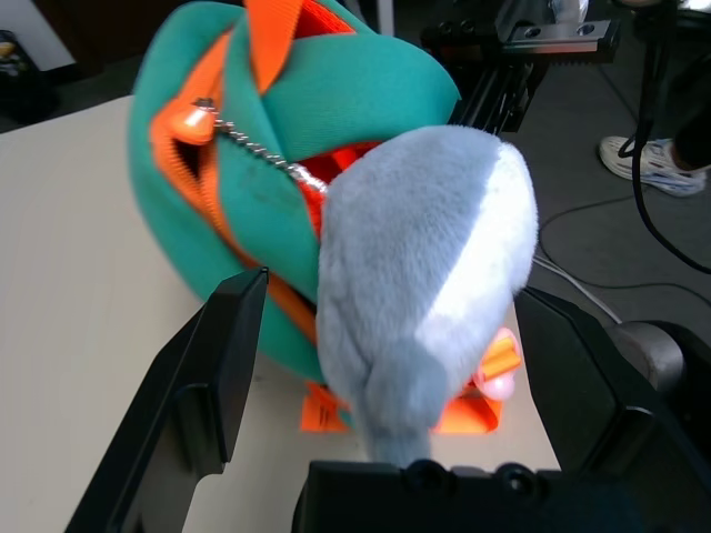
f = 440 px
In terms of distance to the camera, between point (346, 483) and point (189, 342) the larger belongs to point (189, 342).
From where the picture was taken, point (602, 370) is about 3.3 inches away.
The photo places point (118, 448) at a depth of 2.6 inches.
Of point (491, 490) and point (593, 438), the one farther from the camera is point (593, 438).
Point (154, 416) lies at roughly 2.8 inches from the camera.
